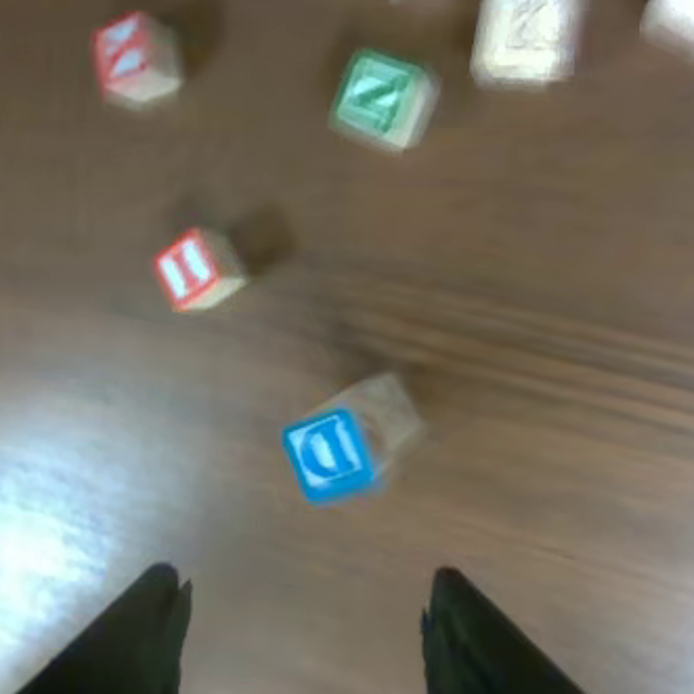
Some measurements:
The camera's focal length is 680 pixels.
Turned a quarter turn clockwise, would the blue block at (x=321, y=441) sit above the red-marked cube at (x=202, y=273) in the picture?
No

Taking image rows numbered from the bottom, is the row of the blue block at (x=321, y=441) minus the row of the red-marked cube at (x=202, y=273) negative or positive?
Negative

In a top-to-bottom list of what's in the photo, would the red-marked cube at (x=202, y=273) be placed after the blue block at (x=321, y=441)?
No

